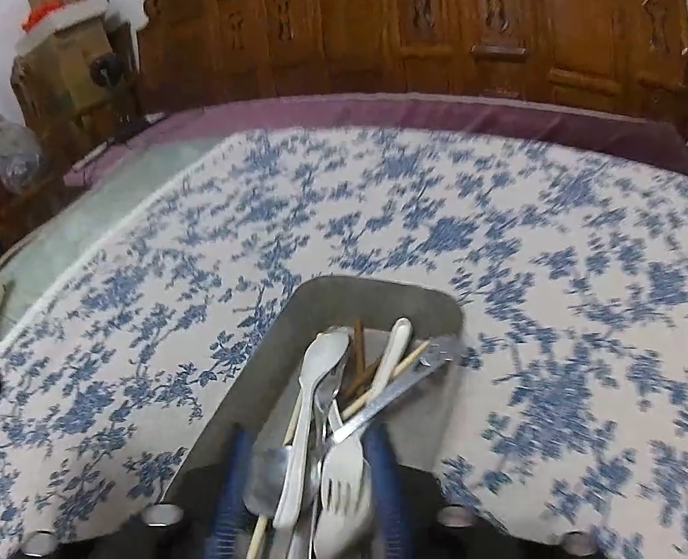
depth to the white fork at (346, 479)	0.215 meters
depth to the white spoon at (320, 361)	0.279 meters
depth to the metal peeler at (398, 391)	0.249 meters
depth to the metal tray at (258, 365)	0.263 meters
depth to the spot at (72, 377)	0.347 meters
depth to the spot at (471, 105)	1.035 meters
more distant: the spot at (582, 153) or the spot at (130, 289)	the spot at (582, 153)
